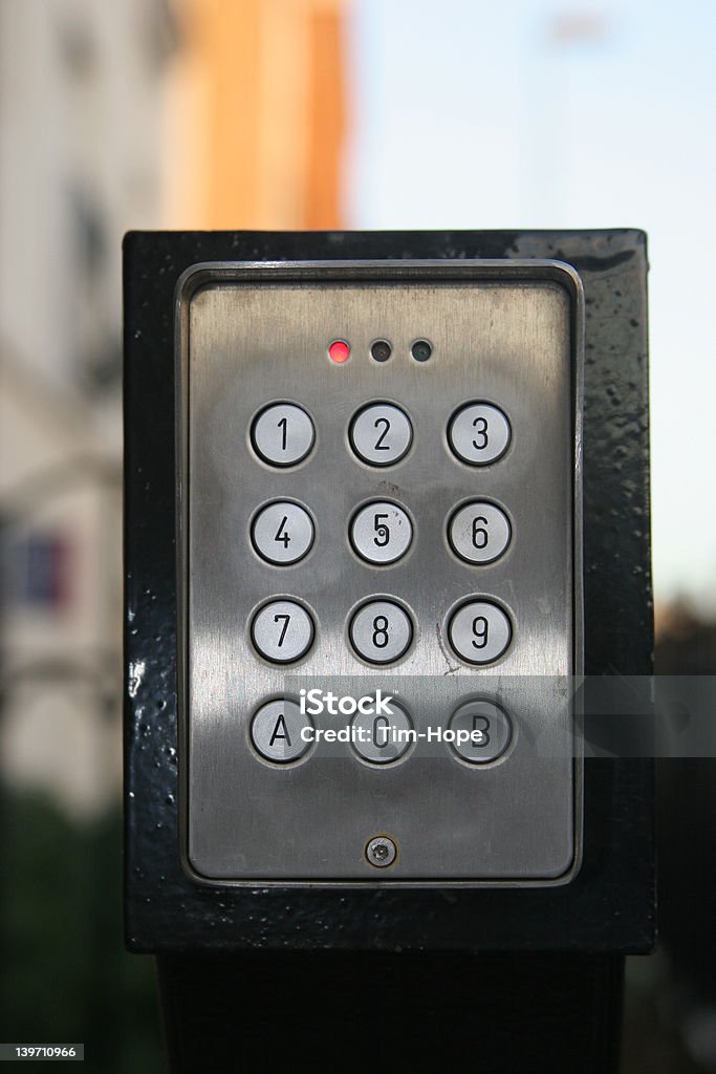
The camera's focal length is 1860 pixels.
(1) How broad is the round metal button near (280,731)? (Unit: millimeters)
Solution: 13 mm.
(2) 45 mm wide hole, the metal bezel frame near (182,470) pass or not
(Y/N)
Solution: N.
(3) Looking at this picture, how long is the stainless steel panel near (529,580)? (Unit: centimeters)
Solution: 12.2 cm.
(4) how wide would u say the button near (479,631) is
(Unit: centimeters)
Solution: 1.3 cm.
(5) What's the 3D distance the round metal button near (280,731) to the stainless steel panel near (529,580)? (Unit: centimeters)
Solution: 5.7 cm.
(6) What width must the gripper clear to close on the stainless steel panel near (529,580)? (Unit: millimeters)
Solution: 78 mm.
